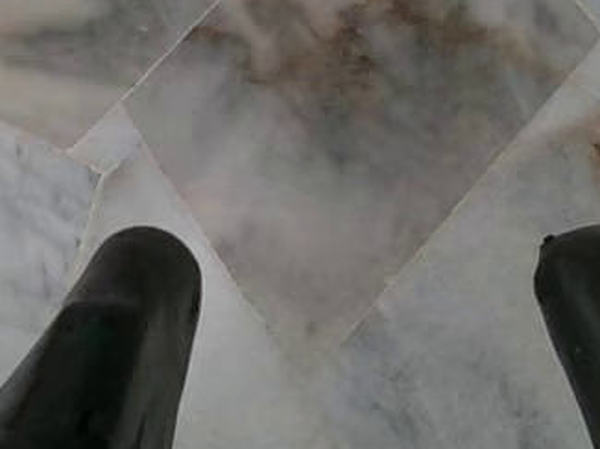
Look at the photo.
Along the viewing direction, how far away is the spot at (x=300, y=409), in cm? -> Approximately 65.7 cm.
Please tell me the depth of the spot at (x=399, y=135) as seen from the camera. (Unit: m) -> Maybe 0.700 m.
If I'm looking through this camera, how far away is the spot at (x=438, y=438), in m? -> Somewhere near 0.649 m.
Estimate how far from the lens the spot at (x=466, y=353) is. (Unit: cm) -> I'd say 66.0 cm.
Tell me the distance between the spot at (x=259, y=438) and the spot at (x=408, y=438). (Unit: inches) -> ~5.0 in
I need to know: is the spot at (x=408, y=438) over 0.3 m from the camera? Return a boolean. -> true
